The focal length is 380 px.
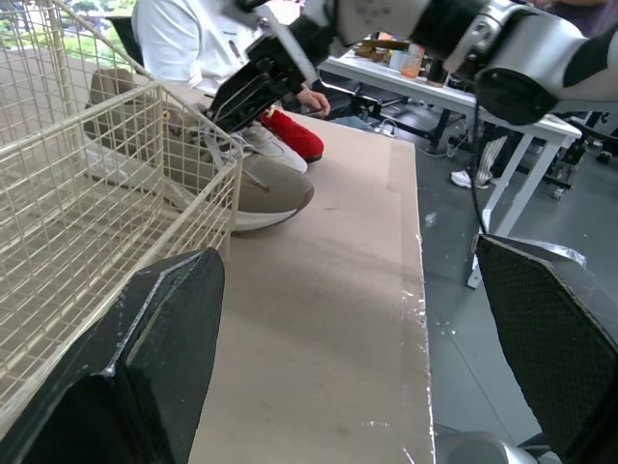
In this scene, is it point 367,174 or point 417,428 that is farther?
point 367,174

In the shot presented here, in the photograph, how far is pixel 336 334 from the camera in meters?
0.294

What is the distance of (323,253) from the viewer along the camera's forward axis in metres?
0.376

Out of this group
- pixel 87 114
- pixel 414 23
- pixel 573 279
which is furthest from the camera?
pixel 414 23

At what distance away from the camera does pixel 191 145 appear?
0.305m

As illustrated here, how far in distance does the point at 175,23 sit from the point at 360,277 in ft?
3.129

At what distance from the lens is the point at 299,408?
23.7cm

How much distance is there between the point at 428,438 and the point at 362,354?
69mm

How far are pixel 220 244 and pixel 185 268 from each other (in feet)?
0.874

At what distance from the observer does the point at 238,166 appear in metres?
0.286

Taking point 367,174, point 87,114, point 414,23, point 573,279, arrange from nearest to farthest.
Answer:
point 573,279 < point 87,114 < point 414,23 < point 367,174

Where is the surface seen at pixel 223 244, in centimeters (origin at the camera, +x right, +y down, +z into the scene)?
(-7.9, 0.9, 33.8)

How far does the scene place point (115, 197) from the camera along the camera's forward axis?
0.354 meters

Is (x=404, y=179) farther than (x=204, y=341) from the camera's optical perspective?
Yes

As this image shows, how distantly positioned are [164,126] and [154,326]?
26.9cm

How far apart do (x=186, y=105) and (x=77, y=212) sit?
0.163m

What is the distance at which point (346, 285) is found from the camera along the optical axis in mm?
343

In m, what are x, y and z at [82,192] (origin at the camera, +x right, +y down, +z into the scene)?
(-0.217, -0.038, 0.356)

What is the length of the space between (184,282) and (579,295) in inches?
2.77

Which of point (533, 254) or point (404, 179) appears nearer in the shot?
point (533, 254)

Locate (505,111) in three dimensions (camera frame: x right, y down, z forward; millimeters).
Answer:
(164, -104, 325)

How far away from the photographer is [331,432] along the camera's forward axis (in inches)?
9.00

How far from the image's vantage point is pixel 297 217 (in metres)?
0.418
